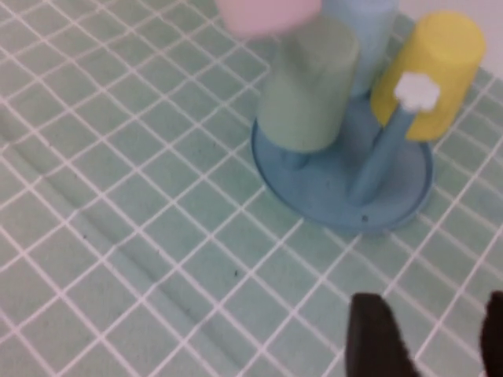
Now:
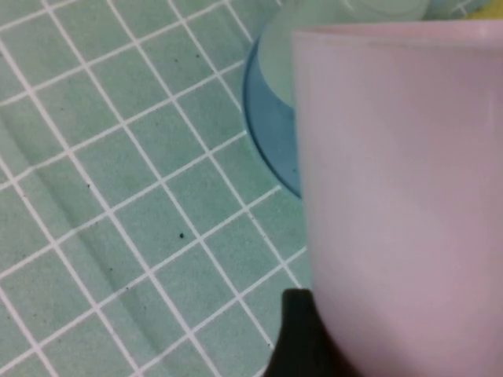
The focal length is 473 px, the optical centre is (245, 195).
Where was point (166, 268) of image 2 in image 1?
[230, 300]
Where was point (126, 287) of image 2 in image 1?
[204, 320]
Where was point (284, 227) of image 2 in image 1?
[314, 250]
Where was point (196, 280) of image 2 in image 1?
[256, 305]
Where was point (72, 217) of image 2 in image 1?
[150, 277]
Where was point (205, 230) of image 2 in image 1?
[253, 265]
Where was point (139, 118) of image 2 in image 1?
[183, 195]
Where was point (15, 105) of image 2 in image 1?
[92, 207]
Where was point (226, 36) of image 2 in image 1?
[232, 126]
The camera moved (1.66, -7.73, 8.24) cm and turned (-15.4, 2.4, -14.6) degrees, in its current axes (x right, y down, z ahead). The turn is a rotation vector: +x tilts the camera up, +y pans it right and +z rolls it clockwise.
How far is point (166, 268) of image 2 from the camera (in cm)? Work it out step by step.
Same point in image 1: (230, 300)
Lens distortion: small
Without the rotation = (230, 300) rotated by (15.4, -2.4, 14.6) degrees = (201, 163)
Disparity in y = 163 - 268 = -105 px
Pixels from centre = 163 - 195 = -32 px
Depth = (focal length × move down - pixels from centre × move ahead) / disparity = (473 × (-7.73) - (-32) × 8.24) / (-105) = (-3656.29 - (-263.68)) / (-105) = -3392.61 / (-105) = 32.3 cm
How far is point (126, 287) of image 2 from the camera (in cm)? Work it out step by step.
Same point in image 1: (204, 320)
Lens distortion: small
Without the rotation = (204, 320) rotated by (15.4, -2.4, 14.6) degrees = (172, 175)
Disparity in y = 175 - 287 = -112 px
Pixels from centre = 175 - 195 = -20 px
Depth = (focal length × move down - pixels from centre × move ahead) / disparity = (473 × (-7.73) - (-20) × 8.24) / (-112) = (-3656.29 - (-164.8)) / (-112) = -3491.49 / (-112) = 31.2 cm
